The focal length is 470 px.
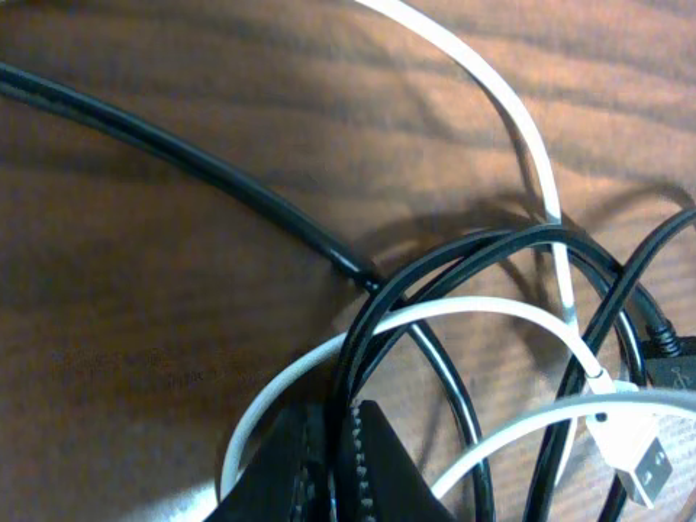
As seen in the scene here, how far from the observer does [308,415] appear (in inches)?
3.49

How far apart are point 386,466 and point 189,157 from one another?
0.197 ft

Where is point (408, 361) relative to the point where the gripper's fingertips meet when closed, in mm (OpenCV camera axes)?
(17, -11, 13)

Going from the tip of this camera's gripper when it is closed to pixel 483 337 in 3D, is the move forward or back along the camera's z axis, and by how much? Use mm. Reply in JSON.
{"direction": "forward", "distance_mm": 22}

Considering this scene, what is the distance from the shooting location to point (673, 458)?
15.7 centimetres

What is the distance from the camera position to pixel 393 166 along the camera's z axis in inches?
4.00

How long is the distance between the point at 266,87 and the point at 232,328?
0.046m

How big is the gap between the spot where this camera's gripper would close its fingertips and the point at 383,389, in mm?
17

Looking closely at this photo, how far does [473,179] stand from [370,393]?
0.055 metres

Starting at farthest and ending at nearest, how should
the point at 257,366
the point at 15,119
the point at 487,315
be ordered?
1. the point at 487,315
2. the point at 257,366
3. the point at 15,119

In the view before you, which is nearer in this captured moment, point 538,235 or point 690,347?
point 538,235

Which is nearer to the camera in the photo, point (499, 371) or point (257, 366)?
point (257, 366)

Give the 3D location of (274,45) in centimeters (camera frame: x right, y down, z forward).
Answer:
(-1.4, -4.0, 8.8)

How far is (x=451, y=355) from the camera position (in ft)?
0.371

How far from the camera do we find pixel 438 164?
106 mm

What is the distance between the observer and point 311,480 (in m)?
0.075

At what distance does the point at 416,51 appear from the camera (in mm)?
101

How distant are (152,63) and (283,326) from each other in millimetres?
54

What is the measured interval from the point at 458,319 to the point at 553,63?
0.068 meters

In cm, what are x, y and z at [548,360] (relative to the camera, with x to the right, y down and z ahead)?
(5.4, 2.7, 12.7)

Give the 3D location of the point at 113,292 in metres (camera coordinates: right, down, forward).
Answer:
(-0.041, 0.005, 0.080)

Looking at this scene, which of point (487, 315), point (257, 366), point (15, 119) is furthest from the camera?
point (487, 315)

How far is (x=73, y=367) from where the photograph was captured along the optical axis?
0.079m

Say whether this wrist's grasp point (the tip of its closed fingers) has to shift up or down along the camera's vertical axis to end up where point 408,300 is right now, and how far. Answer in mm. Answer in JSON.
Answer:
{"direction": "up", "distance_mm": 25}

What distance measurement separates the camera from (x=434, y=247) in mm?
106

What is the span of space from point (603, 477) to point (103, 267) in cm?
15.0

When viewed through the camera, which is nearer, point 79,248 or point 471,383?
point 79,248
